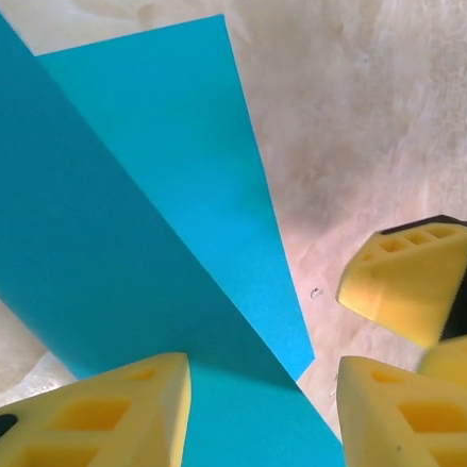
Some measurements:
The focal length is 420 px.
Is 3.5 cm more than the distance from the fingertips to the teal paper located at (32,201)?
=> nope
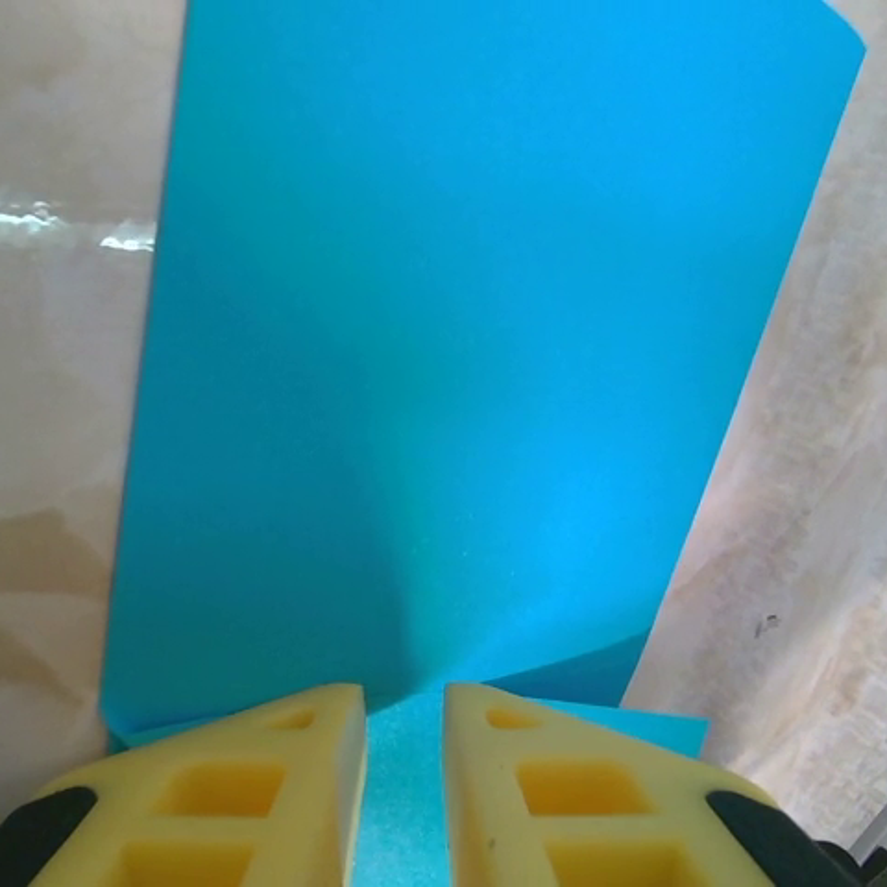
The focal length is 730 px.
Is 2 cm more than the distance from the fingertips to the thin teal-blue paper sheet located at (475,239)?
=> nope
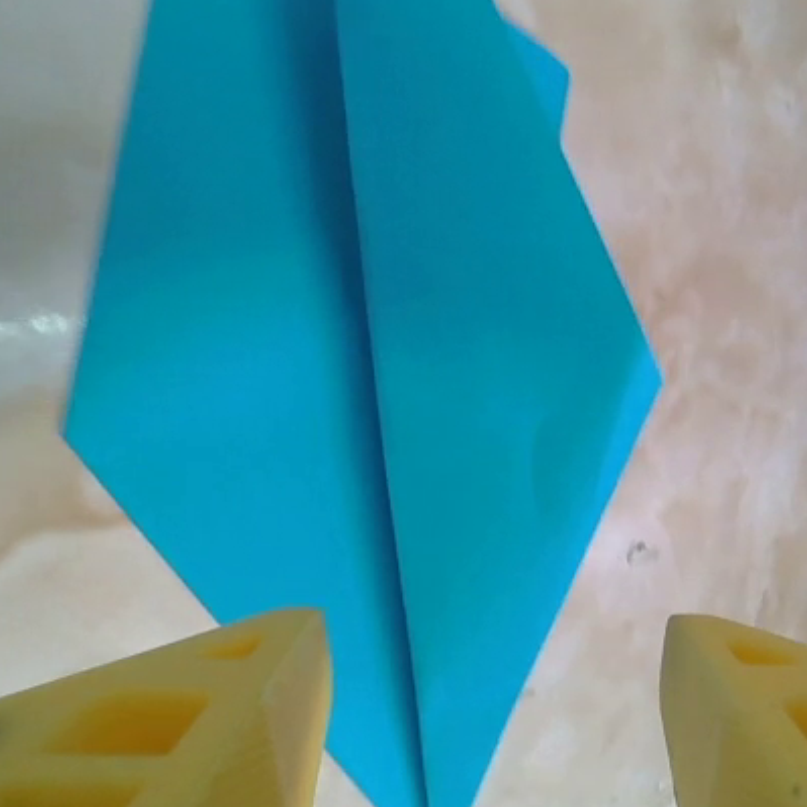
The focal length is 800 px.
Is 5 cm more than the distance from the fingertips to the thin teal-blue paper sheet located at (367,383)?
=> nope
